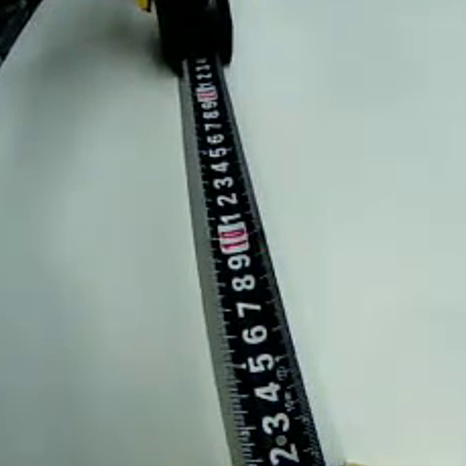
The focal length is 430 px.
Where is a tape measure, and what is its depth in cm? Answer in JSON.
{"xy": [259, 377], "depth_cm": 13.5}
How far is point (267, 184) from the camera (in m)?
0.192
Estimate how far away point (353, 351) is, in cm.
14.9
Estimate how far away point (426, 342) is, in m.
0.149
